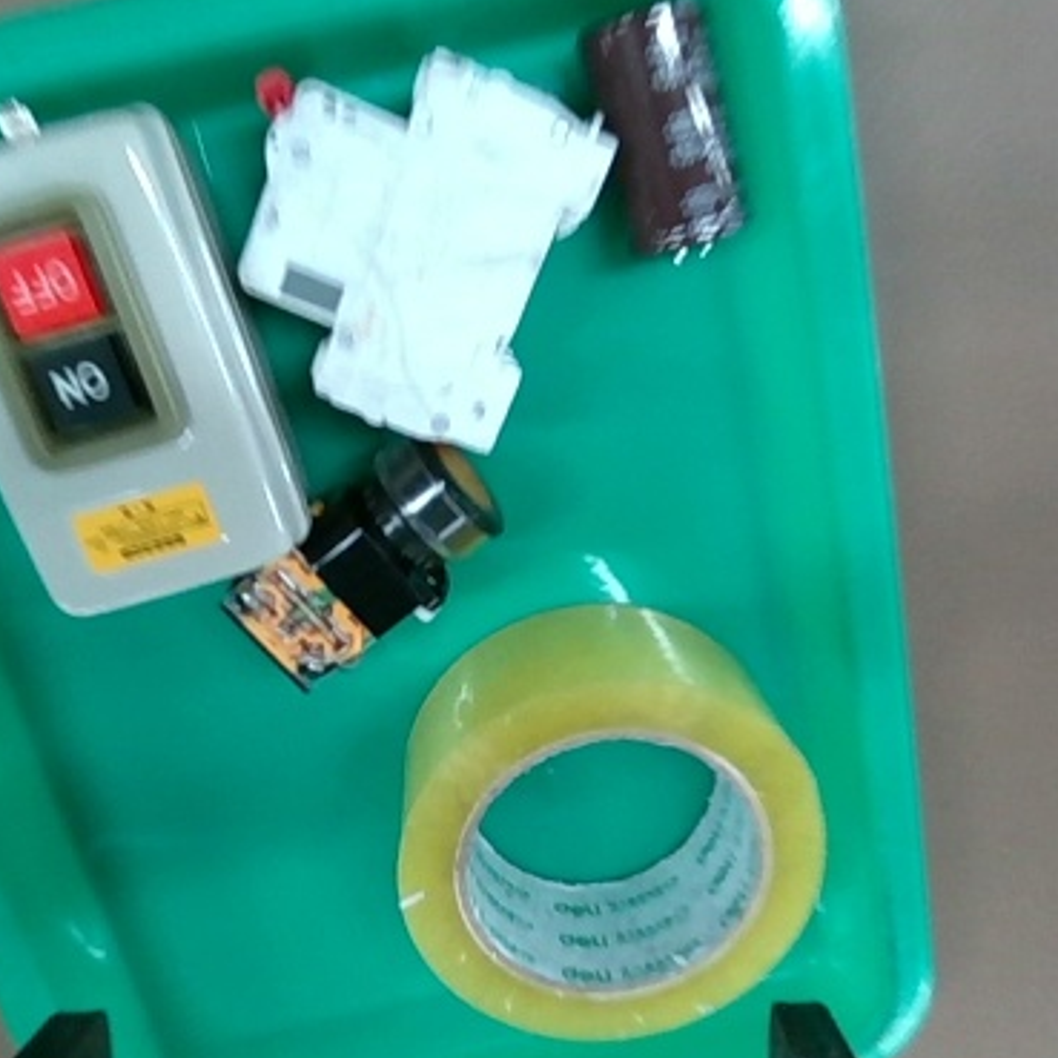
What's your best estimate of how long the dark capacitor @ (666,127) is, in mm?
51 mm
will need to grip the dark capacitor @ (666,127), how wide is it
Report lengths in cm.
2.3 cm
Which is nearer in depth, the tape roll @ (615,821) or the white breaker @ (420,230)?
the white breaker
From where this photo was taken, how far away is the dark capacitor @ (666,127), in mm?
243 mm
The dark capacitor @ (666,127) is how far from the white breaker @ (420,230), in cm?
5.9 cm
